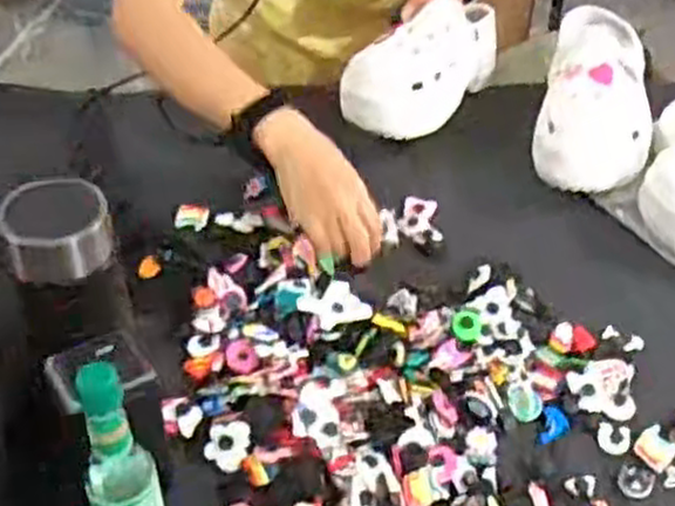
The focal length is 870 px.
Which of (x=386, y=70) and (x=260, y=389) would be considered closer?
(x=260, y=389)

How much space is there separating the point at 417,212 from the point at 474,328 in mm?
153

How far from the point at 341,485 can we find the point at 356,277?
8.18 inches

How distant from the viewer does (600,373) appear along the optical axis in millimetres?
680

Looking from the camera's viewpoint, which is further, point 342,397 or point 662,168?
point 662,168

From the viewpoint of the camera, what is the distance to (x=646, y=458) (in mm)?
638

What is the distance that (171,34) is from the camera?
2.671 ft

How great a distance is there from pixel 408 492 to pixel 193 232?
31.8 cm

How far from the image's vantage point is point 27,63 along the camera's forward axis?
235.2 centimetres

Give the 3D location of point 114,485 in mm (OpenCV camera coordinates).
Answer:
(-128, 134, 511)

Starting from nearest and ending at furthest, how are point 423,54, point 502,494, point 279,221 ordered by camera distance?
point 502,494, point 279,221, point 423,54

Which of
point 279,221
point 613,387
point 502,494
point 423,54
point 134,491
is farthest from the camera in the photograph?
point 423,54

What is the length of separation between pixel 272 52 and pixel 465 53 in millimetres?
312

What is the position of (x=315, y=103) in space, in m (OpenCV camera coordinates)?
(-0.028, -0.199, 1.164)

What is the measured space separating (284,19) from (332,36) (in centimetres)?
6.8

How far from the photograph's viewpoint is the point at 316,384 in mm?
660

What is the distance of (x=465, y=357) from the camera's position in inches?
27.62

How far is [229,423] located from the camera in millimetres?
643

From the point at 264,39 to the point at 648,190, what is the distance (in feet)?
1.780

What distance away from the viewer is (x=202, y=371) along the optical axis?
68.6 cm

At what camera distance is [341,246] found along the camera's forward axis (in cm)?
75.0

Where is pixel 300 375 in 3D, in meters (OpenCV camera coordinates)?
(-0.028, 0.096, 0.682)
